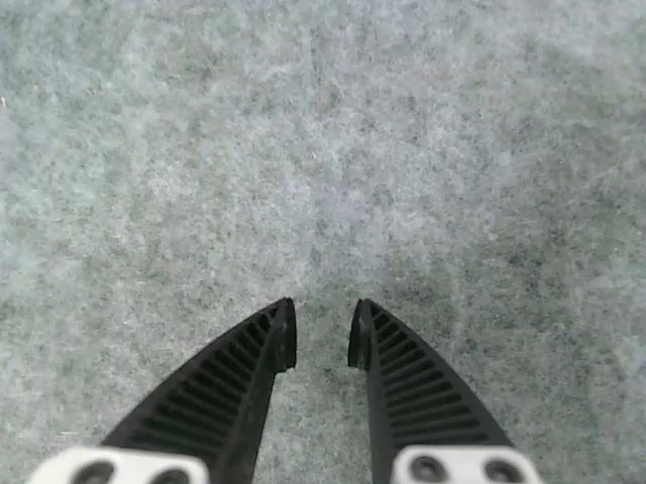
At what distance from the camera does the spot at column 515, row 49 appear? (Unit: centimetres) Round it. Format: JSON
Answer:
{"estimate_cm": 14}
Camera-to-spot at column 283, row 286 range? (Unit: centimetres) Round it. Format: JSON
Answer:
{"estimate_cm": 14}
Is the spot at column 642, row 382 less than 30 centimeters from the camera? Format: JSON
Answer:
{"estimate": true}
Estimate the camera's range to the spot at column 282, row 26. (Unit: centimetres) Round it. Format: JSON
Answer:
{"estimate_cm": 15}
